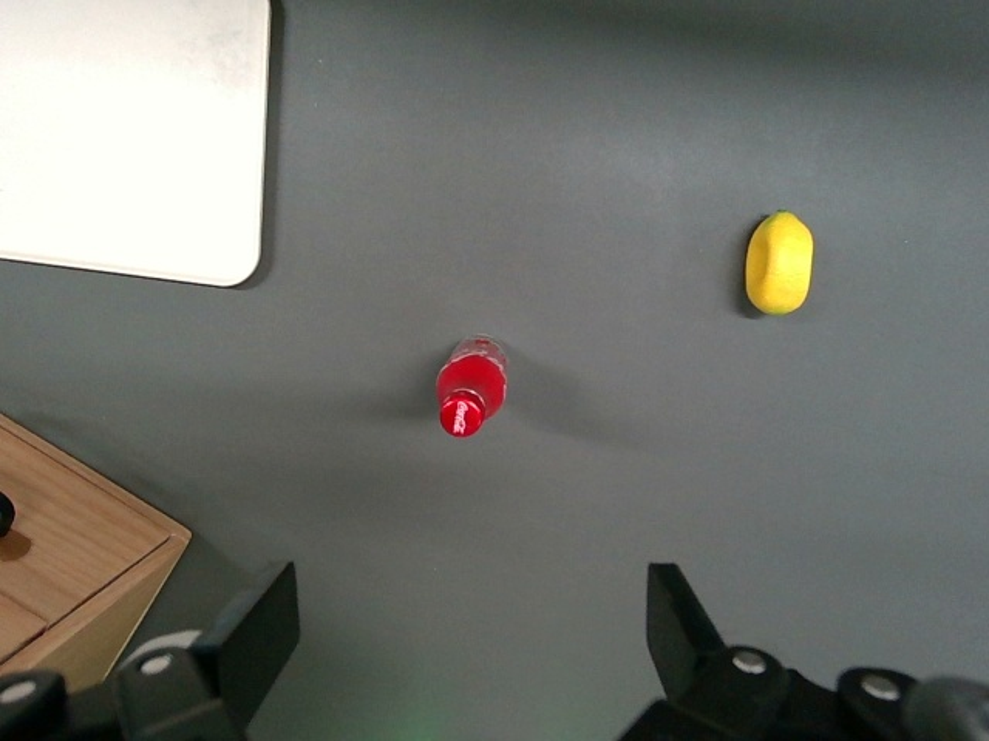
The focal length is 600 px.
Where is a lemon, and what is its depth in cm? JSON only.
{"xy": [781, 263], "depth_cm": 49.3}
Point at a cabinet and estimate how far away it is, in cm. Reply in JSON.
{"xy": [70, 564], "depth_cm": 48.5}
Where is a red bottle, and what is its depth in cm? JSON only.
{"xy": [467, 388], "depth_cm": 40.3}
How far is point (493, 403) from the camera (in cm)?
42.2
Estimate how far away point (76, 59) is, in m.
0.513
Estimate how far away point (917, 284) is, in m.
0.535
